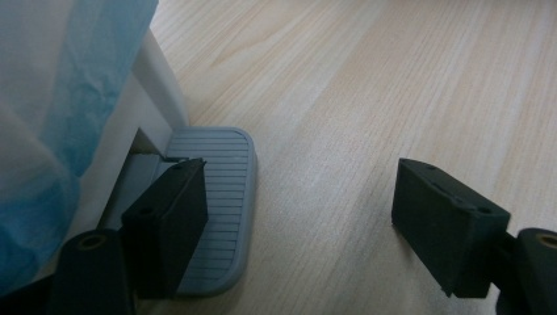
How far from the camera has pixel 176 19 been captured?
0.206 m

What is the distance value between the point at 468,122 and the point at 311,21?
0.362 ft

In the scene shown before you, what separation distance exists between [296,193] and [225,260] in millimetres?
39

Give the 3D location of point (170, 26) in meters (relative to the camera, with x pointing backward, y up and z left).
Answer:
(-0.201, 0.093, 0.077)

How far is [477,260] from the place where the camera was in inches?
2.53

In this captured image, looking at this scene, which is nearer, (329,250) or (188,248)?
(188,248)

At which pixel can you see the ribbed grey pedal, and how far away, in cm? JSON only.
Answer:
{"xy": [218, 190], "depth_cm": 11.5}

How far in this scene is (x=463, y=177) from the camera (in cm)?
11.4

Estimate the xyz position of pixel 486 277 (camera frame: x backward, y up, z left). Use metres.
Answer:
(-0.066, -0.028, -0.049)

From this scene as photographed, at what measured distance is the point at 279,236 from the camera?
0.366 feet

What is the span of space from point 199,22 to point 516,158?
198mm

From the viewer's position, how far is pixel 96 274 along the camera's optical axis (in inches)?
1.98

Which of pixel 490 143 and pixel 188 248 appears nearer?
pixel 188 248

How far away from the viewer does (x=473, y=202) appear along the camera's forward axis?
0.066 m

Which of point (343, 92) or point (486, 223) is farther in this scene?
point (343, 92)

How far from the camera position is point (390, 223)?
108 millimetres

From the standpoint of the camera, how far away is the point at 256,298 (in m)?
0.101

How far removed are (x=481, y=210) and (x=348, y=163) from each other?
6.3 cm
